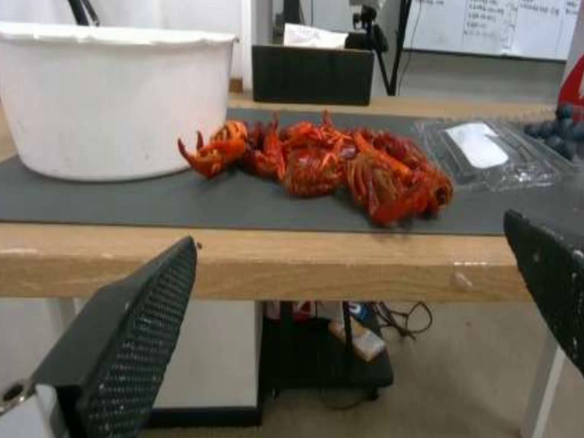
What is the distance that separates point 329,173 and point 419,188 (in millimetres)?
73

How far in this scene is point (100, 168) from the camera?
1.005ft

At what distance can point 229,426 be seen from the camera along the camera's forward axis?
1112 mm

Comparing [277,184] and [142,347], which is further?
[277,184]

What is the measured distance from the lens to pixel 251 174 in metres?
0.340

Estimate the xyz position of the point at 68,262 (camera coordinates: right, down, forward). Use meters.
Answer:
(-0.128, 0.019, 0.224)

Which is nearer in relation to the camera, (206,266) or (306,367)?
(206,266)

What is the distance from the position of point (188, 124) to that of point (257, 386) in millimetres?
871

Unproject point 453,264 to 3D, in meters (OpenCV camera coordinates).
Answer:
(0.100, 0.021, 0.225)

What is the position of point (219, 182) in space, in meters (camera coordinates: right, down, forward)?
(-0.061, -0.023, 0.321)

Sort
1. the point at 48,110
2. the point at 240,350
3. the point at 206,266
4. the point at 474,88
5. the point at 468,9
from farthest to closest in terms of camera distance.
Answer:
the point at 474,88 > the point at 468,9 > the point at 240,350 > the point at 48,110 > the point at 206,266

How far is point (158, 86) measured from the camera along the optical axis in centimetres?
29.6

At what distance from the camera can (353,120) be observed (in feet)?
1.921

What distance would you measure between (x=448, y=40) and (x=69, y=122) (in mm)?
2660

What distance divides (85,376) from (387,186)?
8.96 inches

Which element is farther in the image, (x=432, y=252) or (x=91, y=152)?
(x=91, y=152)

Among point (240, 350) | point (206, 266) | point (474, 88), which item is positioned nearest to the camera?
point (206, 266)

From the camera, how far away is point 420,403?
120.2cm

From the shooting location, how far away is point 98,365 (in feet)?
0.240

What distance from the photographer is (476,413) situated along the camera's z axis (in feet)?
3.862

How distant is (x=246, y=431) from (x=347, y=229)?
3.222 feet

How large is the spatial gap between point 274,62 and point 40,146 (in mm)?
430

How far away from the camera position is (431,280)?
8.92 inches
